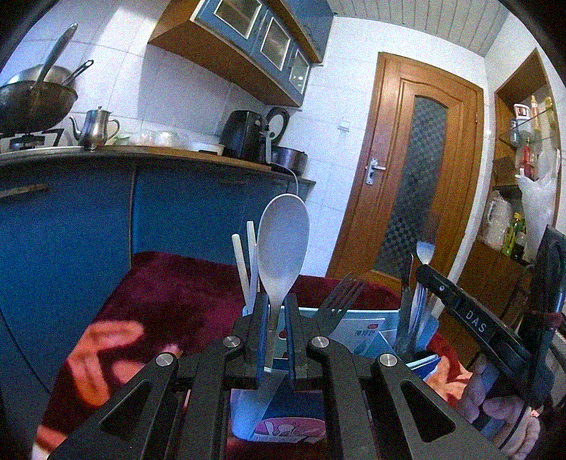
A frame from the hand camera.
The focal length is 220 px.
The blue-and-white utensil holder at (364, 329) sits 0.173 m from the camera.
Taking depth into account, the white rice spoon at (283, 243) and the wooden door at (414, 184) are 1.429 m apart.
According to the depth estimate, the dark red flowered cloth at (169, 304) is 0.269 m from the camera.
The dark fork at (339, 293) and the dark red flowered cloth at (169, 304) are 0.232 m apart.
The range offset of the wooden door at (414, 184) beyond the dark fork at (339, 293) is 1.028 m.
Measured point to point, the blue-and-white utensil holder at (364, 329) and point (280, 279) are 0.108 m apart.
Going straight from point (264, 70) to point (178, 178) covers 0.826 m.
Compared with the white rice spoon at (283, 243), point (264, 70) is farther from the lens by 0.748 m.
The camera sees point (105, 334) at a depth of 0.175 m.
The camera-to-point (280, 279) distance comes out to 0.120 m.
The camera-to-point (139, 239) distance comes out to 0.450 m.
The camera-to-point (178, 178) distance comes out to 0.503 m.
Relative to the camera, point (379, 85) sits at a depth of 1.101 m.
